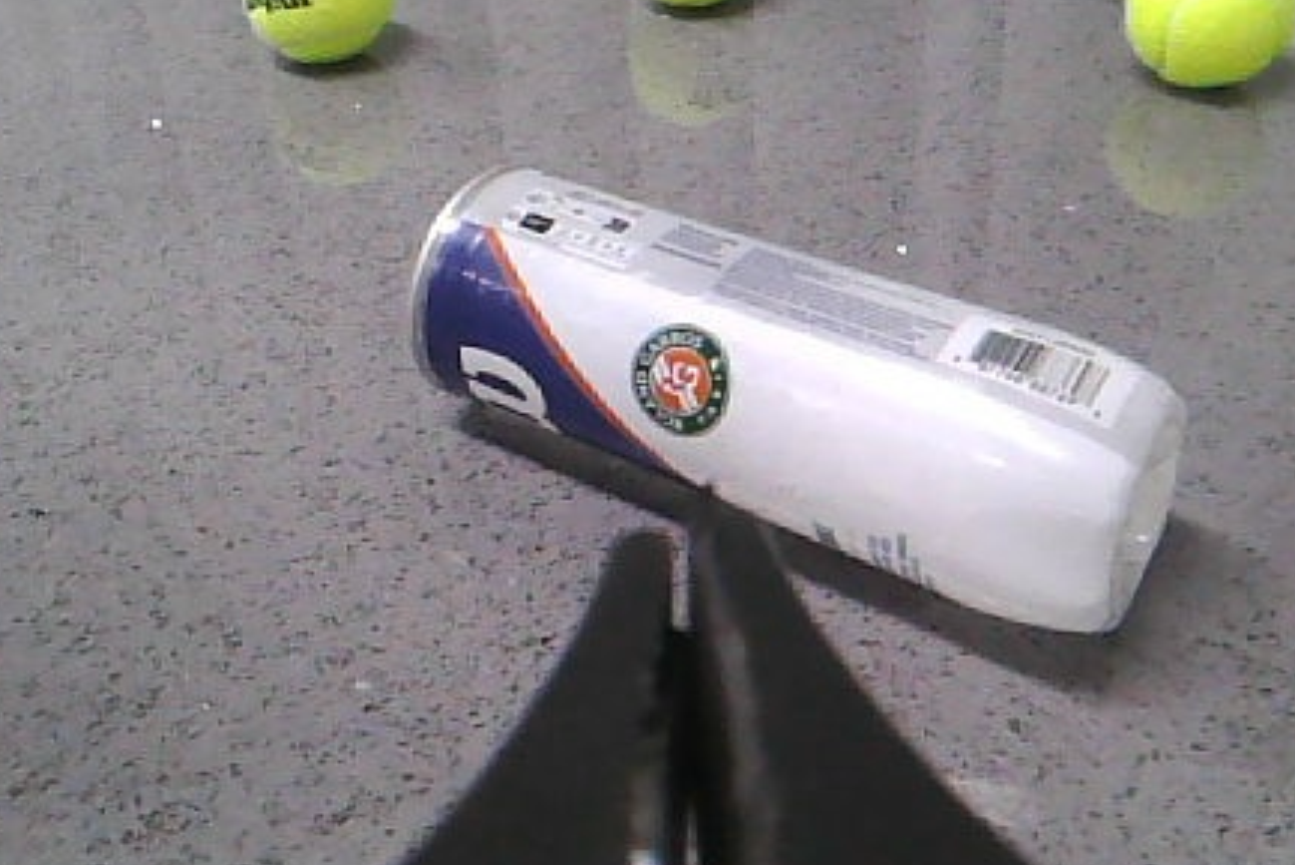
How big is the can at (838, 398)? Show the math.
Real size ≈ 21.7 cm
Edge pixels: (427, 233), (1160, 527)
Size in the image = √((1160 − 427)² + (527 − 233)²) = 790 px
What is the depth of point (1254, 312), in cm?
50.1
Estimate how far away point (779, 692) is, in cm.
8.6
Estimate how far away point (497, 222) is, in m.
0.428
